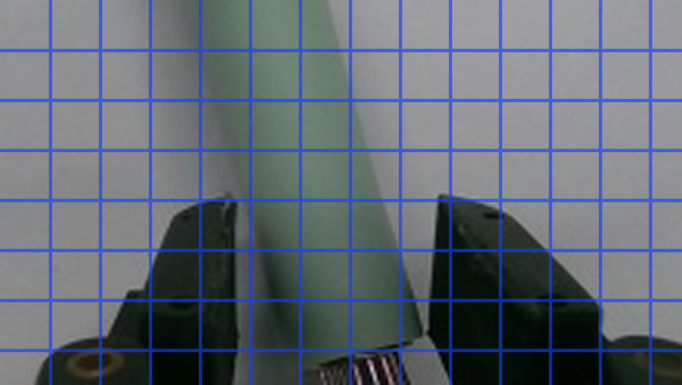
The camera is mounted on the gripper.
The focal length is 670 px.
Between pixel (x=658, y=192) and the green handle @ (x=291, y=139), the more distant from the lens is pixel (x=658, y=192).
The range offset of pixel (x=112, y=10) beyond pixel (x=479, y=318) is 0.047 m.
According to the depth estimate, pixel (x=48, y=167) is 0.122 m from the camera.
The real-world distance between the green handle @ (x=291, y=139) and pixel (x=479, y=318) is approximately 0.041 m.
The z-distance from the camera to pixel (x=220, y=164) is 0.127 m.
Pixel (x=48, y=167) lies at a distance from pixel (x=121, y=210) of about 0.017 m.
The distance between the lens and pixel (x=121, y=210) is 0.123 m.
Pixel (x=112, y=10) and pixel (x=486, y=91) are 0.076 m apart.
